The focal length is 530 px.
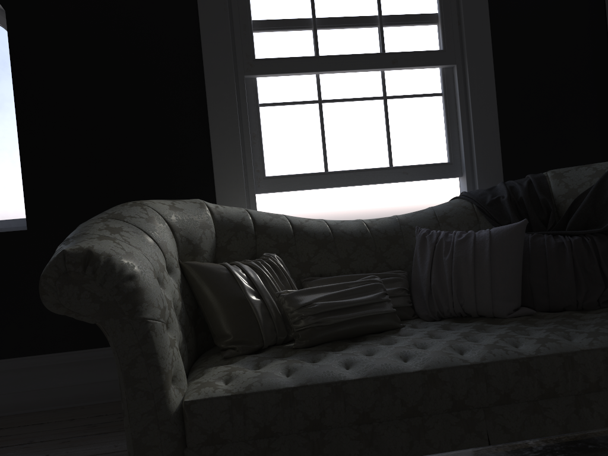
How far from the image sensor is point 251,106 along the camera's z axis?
129 inches

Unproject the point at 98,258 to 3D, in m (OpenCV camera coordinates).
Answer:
(-0.63, 0.06, 1.62)

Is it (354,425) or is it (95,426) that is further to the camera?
(95,426)

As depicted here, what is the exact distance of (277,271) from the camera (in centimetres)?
244

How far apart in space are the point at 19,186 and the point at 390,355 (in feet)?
9.17

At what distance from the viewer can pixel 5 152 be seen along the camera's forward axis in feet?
11.3

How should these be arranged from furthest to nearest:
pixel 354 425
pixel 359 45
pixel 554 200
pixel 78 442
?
pixel 359 45, pixel 554 200, pixel 78 442, pixel 354 425

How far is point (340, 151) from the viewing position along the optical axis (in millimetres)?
3374

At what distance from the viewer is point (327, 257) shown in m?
2.67

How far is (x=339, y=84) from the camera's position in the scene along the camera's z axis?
337 cm

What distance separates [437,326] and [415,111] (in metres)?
1.68

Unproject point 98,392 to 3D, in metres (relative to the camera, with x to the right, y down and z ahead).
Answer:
(-1.24, 0.93, 3.17)

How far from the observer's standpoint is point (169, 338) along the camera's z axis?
180 centimetres

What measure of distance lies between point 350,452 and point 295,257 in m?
1.13

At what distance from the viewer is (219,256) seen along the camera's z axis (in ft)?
8.34

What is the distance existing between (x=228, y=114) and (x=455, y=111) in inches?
58.0

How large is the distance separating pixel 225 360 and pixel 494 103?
8.01ft

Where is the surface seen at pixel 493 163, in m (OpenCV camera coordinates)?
(1.22, -0.48, 3.40)

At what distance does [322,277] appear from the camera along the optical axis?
8.59 ft

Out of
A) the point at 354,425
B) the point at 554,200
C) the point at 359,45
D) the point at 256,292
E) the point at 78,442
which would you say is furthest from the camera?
the point at 359,45

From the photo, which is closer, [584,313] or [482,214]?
[584,313]

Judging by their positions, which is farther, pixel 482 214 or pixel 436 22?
pixel 436 22

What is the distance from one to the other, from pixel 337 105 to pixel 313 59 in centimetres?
32
